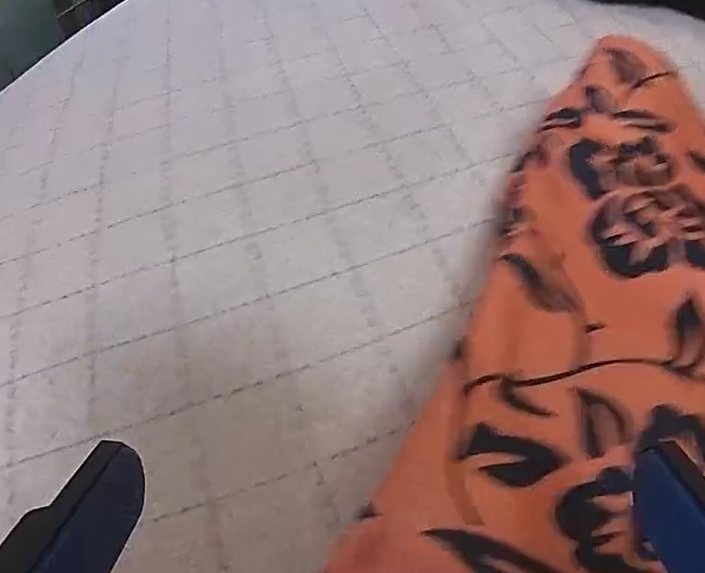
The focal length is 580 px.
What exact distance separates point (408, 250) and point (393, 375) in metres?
0.057

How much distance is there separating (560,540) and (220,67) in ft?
1.018

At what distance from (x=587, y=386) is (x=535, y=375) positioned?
0.016 meters

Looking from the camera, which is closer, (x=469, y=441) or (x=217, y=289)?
(x=469, y=441)

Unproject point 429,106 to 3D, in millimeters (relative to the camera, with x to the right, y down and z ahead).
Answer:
(39, -93, 291)

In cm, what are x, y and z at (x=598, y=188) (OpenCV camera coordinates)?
(9.1, -3.7, 20.2)

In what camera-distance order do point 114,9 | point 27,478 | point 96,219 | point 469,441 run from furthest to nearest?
1. point 114,9
2. point 96,219
3. point 27,478
4. point 469,441

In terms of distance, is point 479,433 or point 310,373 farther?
point 310,373

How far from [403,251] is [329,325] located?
0.045 m

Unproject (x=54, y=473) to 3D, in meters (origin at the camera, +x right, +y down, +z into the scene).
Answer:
(-0.099, 0.062, 0.168)

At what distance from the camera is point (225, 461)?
172 mm

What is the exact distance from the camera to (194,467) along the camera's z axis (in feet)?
0.558

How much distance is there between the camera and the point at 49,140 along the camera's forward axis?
294mm

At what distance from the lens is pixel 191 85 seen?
319mm

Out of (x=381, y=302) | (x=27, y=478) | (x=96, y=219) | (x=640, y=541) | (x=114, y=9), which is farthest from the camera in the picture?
(x=114, y=9)

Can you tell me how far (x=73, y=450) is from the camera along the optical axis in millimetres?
174

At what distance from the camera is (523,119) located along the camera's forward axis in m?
0.283

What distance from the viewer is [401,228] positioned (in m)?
0.235

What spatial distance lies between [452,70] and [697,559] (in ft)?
0.967

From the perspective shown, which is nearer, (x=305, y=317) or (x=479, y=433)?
(x=479, y=433)

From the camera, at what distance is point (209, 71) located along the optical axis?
328 mm

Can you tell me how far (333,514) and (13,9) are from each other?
0.762 meters

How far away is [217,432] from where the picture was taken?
178 mm
